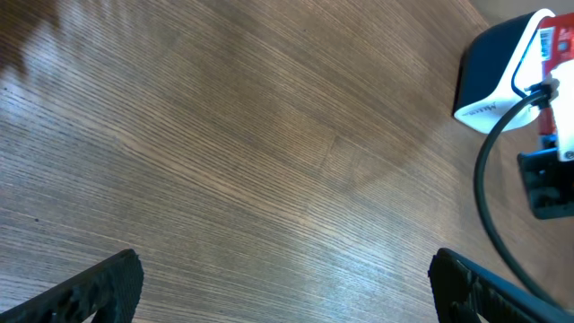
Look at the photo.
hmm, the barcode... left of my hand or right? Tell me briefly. Right, I think.
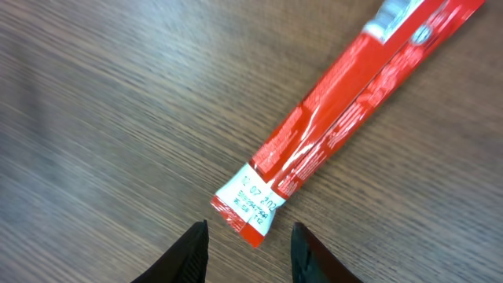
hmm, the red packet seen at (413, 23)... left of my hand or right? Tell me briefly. Right, I think.
